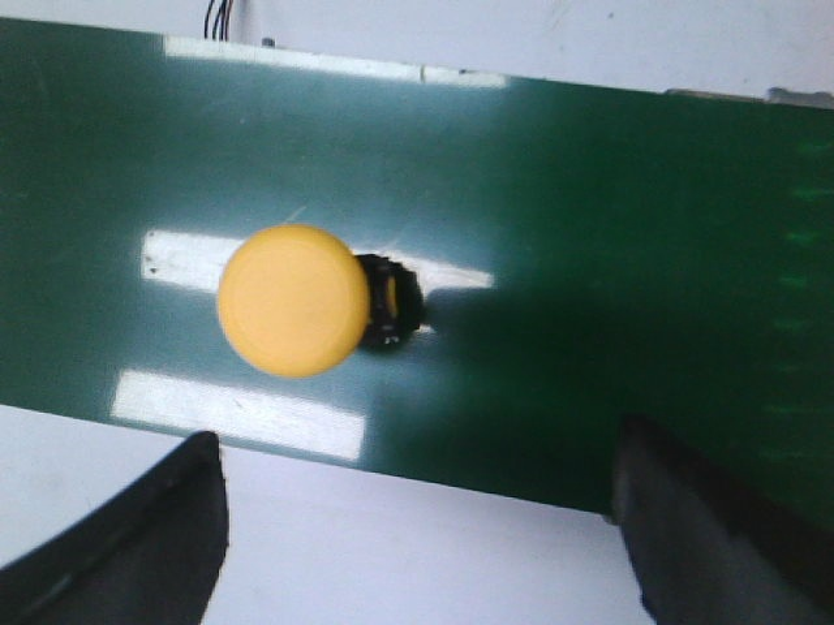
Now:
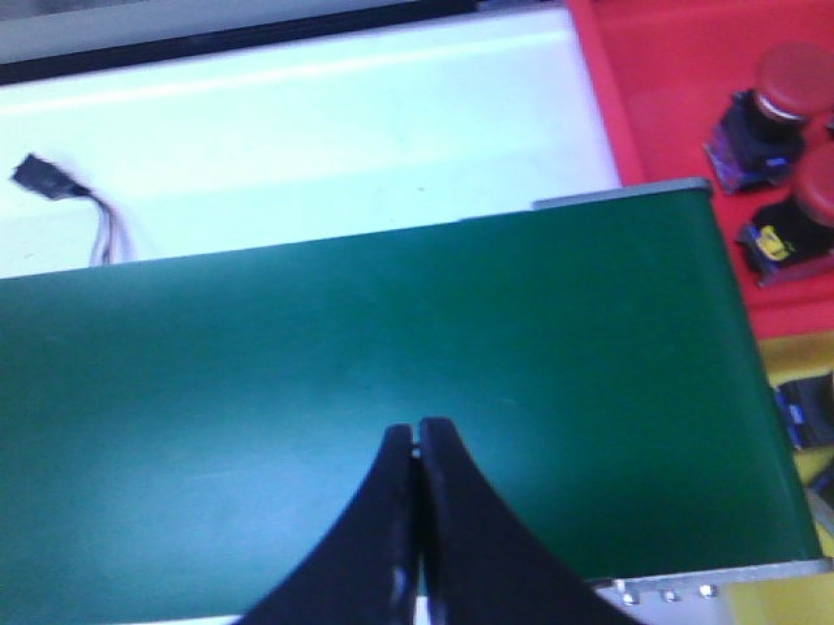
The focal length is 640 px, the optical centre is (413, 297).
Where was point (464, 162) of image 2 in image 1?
out of view
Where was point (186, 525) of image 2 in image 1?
hidden
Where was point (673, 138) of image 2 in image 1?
out of view
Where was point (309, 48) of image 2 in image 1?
out of view
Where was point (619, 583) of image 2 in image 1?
hidden
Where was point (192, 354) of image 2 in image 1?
[316, 180]
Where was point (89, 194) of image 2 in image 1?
out of view
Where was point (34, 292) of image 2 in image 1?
[147, 54]
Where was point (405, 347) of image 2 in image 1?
[560, 237]
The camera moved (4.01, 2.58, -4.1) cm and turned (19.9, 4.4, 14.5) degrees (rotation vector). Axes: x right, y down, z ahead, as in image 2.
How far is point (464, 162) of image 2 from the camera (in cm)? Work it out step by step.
Match in image 1: out of view, so can't triangulate
Depth ≈ 37.3 cm
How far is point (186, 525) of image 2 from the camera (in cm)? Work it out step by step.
Match in image 1: hidden, so can't triangulate
Depth ≈ 24.5 cm
